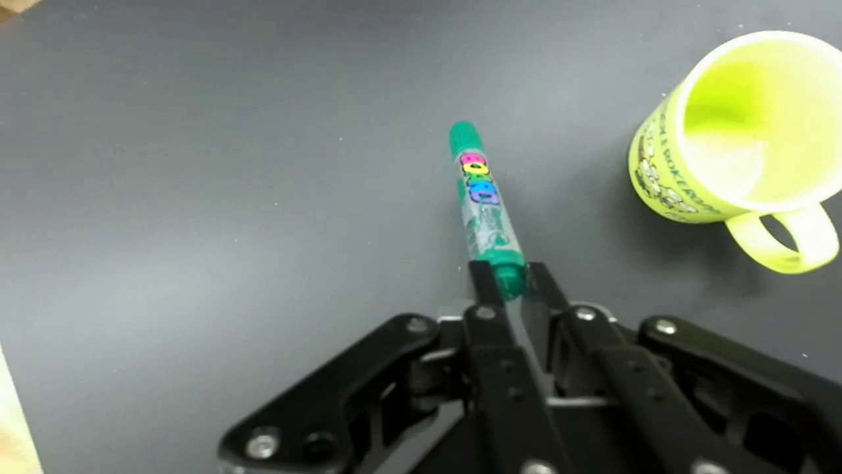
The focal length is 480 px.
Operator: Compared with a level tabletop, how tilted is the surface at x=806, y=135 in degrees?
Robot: around 85°
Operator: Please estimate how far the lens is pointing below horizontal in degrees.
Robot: around 81°
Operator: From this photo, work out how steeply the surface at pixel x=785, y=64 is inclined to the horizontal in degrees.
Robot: around 87°
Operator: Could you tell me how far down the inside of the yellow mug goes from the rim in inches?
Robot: around 3.9in
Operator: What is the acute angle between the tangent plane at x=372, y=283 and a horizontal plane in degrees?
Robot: around 0°
